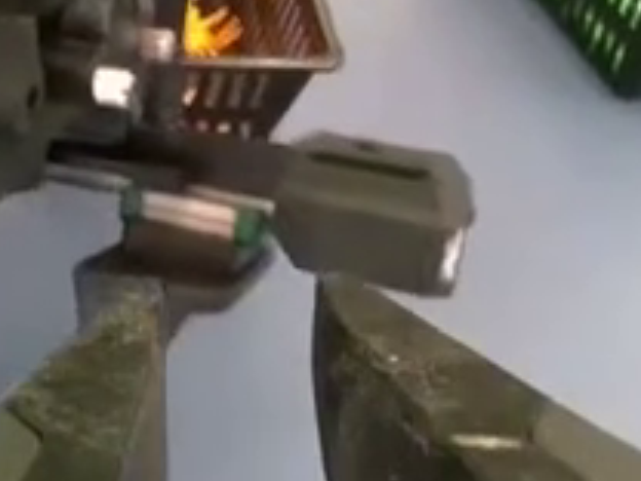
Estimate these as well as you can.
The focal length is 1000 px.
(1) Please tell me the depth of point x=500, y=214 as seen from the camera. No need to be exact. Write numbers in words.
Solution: Thirteen inches.
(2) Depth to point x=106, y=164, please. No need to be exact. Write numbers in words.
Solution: Eight inches.
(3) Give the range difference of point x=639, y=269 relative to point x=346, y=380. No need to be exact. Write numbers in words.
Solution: Ten inches.
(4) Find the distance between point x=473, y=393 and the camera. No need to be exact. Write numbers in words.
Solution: Three inches.
